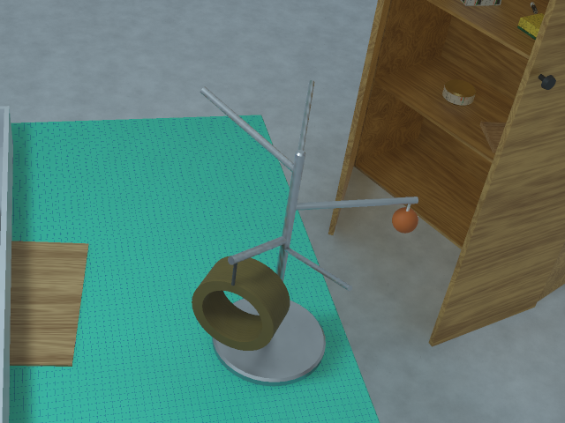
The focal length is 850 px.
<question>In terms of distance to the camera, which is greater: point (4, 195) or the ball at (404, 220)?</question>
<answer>point (4, 195)</answer>
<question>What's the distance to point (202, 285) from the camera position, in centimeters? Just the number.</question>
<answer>95.2</answer>
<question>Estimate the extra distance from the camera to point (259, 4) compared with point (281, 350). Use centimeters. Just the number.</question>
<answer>216.7</answer>
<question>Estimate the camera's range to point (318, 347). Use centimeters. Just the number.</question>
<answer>107.0</answer>
